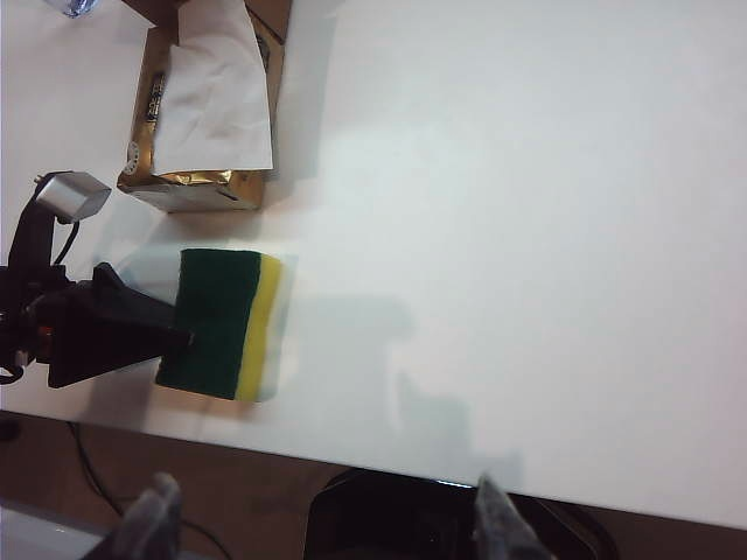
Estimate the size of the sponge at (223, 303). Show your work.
Real size ≈ 10.1 cm
Endpoints: (205, 393), (234, 251)
Apparent size = √((234 - 205)² + (393 - 251)²) = 145 px
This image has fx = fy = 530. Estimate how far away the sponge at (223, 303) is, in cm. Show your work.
Depth = focal length · real size / apparent size = 530 · 10.1 / 145 = 36.9 cm
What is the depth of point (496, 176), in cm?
33.9
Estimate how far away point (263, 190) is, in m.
0.41
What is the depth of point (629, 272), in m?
0.30
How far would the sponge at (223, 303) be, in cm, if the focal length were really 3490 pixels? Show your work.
Depth = focal length · real size / apparent size = 3490 · 10.1 / 145 = 243.1 cm
